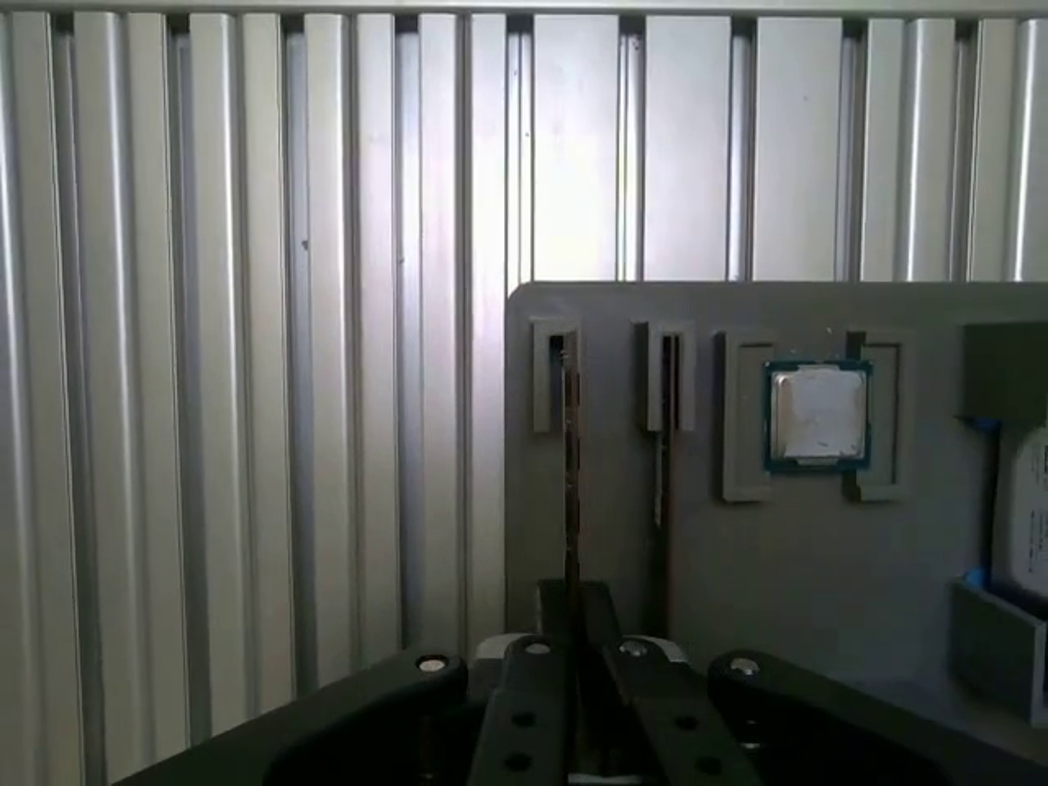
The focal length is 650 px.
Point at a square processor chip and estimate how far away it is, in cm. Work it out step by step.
Location: (816, 405)
Endpoints: (817, 362), (817, 469)
Size in pixels = 469 − 362 = 107 px
True size ≈ 3.6 cm
Distance = focal length × true size / size in pixels = 650 × 3.6 / 107 = 21.9 cm
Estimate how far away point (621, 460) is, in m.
0.23
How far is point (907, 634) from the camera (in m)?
0.23
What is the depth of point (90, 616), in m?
0.24
